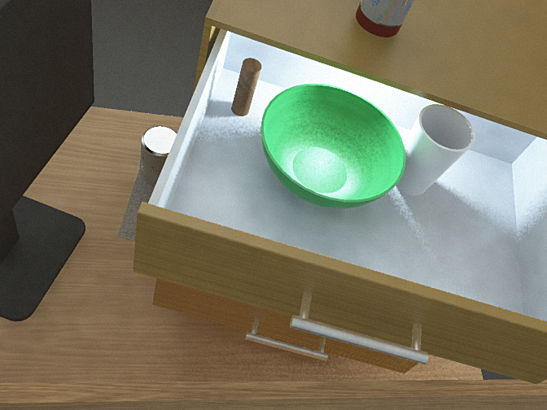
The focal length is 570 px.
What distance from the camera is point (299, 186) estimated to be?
0.568 metres

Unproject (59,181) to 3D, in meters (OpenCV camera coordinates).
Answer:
(-0.417, -0.045, 1.127)

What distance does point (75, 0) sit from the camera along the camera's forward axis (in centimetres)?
85.3

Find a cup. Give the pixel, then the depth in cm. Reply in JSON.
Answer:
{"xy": [431, 154], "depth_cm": 60.6}

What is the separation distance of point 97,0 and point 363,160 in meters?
2.169

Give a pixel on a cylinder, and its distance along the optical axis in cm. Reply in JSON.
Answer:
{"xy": [246, 86], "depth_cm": 64.3}

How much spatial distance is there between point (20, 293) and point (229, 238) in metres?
0.658

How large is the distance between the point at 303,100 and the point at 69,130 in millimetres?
543

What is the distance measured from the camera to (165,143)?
1.099 metres

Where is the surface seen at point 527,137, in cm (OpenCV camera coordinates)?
(32.5, -8.7, 70.9)

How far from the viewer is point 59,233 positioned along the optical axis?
41.60 inches

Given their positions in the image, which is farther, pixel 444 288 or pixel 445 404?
pixel 445 404

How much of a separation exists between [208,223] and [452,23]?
0.436 meters

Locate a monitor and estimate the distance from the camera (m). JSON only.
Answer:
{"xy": [3, 147], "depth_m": 0.824}

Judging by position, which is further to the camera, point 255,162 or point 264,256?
point 255,162

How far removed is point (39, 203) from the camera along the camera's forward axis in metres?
1.081

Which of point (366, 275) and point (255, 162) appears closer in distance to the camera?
point (366, 275)

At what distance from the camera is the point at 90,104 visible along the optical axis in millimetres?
1080

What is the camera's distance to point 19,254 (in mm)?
1019

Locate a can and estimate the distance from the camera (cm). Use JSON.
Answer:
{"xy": [155, 152], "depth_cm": 108.2}

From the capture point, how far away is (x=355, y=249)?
0.615 m
